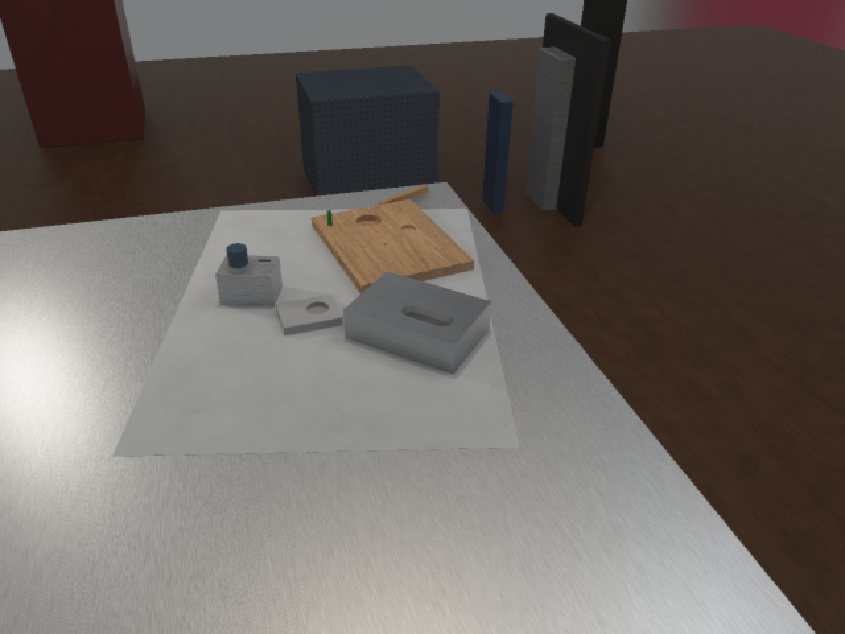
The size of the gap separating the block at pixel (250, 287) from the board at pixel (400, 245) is 8.4cm.
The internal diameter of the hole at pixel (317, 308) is 2.7cm.
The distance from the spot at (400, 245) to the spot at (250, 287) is 21.9cm.
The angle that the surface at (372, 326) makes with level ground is 89 degrees.
